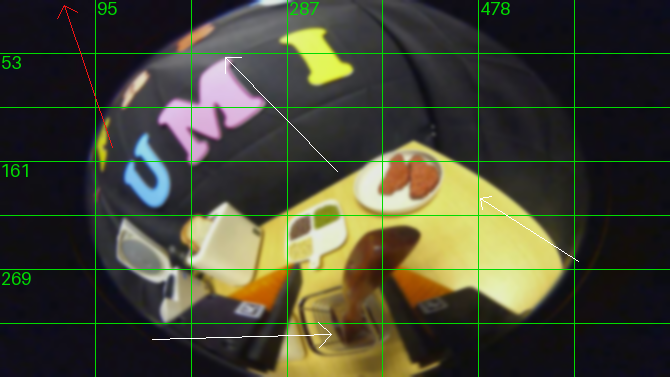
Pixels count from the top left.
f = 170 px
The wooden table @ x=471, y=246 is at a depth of 0.18 m.
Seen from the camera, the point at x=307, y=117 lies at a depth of 0.48 m.
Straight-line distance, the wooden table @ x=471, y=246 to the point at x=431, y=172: 0.19 m.
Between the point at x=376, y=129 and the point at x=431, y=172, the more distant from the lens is the point at x=376, y=129.
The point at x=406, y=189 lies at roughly 0.33 m from the camera.
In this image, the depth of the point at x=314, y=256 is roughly 0.30 m.
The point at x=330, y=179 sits 0.63 m from the camera.
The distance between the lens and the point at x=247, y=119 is 0.42 m.
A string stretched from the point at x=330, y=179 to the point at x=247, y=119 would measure 0.38 m.
